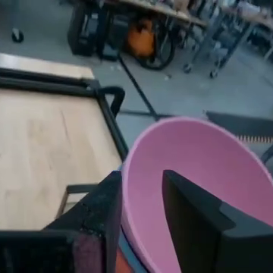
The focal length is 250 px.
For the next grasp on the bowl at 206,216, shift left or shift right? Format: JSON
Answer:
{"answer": "right"}
